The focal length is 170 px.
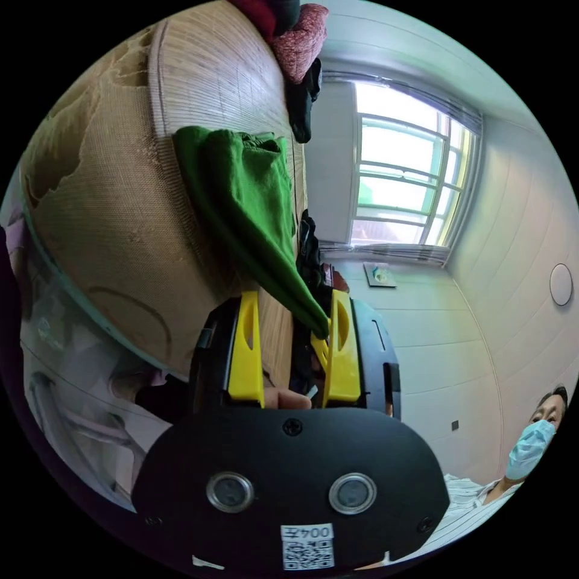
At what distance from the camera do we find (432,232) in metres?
3.191

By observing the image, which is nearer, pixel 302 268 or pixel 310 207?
pixel 302 268

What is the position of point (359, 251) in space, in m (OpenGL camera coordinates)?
(1.559, 1.059, -3.770)

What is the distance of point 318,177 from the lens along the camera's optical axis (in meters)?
2.729

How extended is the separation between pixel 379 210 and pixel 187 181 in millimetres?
4011

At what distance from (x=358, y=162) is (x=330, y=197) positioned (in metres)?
0.895

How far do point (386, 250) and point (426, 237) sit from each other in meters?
1.167

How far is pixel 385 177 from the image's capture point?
2569mm

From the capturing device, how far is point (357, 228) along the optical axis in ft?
11.713

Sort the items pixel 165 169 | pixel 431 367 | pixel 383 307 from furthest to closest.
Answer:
pixel 383 307 → pixel 431 367 → pixel 165 169

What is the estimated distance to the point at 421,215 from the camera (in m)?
2.958

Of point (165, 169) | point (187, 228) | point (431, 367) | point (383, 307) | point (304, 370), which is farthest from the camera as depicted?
point (383, 307)

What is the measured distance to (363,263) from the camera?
3.831m

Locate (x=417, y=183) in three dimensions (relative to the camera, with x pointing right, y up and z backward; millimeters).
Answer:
(2518, 2282, -2420)

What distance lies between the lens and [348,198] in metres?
2.972

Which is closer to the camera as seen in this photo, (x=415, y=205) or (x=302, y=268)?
(x=302, y=268)

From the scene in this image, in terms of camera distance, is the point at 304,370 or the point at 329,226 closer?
the point at 304,370

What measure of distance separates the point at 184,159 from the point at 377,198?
12.744 feet

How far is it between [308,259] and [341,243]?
2712 mm

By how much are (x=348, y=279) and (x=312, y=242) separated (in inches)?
91.02

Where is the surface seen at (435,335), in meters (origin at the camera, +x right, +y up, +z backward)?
(2.598, -0.726, -2.414)

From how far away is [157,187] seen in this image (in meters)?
0.106

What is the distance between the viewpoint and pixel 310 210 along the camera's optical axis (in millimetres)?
3260
